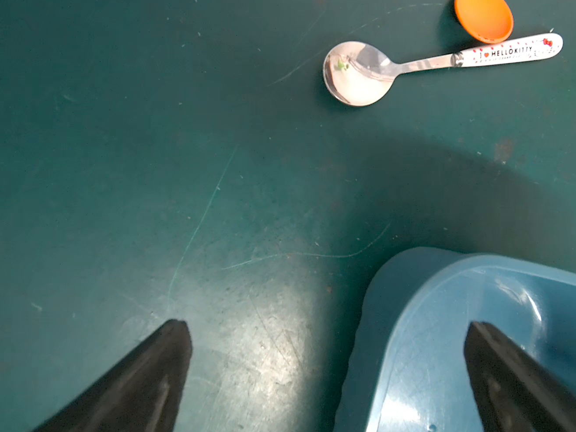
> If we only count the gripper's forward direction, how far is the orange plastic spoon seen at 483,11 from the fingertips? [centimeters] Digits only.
15.7
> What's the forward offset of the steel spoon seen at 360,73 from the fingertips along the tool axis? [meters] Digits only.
0.114
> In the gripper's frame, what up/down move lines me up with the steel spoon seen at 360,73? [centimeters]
6.0 up
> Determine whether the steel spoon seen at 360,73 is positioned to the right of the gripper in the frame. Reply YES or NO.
YES
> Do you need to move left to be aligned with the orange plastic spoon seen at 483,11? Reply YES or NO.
NO
